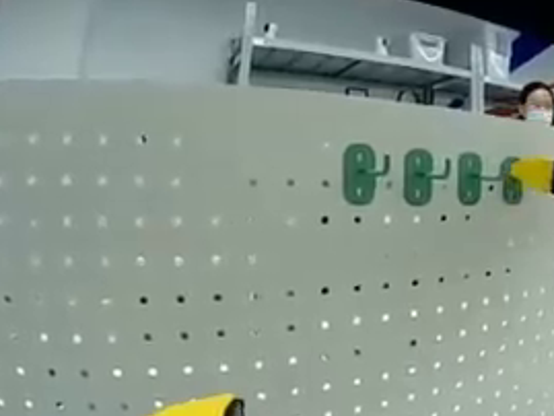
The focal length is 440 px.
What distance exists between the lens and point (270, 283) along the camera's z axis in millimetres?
302

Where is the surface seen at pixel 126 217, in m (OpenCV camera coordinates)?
(-0.100, 0.006, 0.276)

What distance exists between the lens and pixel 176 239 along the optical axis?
0.934 feet

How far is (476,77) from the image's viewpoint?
97.29 inches

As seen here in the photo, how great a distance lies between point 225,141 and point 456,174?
186 mm

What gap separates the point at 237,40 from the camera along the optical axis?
270.0 cm

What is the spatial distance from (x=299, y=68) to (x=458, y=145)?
244.6 cm

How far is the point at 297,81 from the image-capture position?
109.84 inches

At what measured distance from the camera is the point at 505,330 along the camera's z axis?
1.177ft

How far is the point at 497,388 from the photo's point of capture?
361 mm

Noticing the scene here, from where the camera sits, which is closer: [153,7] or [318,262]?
[318,262]

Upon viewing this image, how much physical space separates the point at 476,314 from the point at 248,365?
20.3 centimetres

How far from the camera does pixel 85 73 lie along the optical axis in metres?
2.501

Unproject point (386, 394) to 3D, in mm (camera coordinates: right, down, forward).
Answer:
(83, 155, 330)

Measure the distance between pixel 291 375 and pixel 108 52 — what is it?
9.031 ft

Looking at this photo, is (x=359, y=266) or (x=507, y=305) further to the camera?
(x=507, y=305)

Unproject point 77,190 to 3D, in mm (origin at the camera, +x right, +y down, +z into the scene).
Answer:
(-134, -10, 267)

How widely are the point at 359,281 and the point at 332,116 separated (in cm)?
12.2

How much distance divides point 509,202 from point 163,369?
0.319 metres

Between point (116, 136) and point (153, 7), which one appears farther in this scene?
point (153, 7)

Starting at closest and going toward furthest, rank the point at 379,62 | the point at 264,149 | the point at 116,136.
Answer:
1. the point at 116,136
2. the point at 264,149
3. the point at 379,62

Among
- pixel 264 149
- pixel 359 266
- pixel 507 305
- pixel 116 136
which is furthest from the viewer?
pixel 507 305

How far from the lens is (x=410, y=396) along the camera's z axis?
0.337 metres
